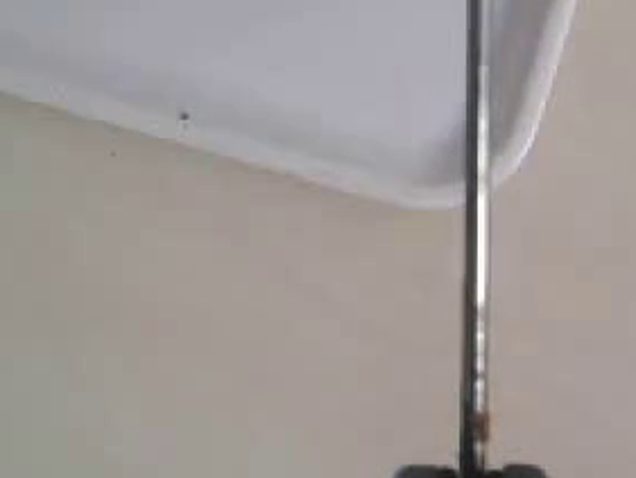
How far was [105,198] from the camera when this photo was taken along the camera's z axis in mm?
333

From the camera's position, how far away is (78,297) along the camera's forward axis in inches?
13.22

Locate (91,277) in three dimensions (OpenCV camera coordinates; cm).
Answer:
(-6.5, 1.1, 33.5)

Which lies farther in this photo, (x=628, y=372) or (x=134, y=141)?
(x=134, y=141)

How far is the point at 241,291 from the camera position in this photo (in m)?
0.325

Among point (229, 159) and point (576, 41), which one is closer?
point (576, 41)

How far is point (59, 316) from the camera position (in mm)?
337

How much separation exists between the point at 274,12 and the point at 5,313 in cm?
11.8

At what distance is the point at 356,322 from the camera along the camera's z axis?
318 millimetres

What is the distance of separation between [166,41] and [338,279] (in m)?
0.083

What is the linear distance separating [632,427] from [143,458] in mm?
141

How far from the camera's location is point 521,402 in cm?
30.8

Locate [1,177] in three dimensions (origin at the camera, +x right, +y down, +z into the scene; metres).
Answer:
(-0.091, -0.018, 0.340)

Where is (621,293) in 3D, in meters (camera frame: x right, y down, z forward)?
(0.084, 0.015, 0.301)

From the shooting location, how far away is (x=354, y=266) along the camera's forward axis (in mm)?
318

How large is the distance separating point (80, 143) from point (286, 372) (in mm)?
89

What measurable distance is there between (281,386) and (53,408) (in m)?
0.068

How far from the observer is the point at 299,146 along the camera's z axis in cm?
31.6

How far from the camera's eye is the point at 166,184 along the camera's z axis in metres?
0.329

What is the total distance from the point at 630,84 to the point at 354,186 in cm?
8.1
